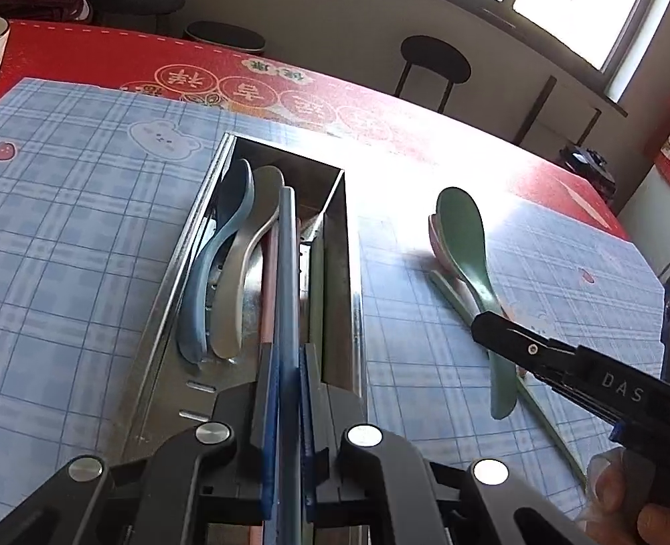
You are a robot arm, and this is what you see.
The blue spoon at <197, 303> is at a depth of 0.192 metres.
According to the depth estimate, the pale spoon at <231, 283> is 0.210 metres from the camera.
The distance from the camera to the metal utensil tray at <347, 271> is 0.225 metres.
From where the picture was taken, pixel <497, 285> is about 0.346 metres away.
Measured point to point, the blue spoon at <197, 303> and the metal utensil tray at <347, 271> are 0.082 metres apart.
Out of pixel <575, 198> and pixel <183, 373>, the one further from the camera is pixel <575, 198>.
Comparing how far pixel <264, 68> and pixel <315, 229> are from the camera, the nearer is pixel <315, 229>.
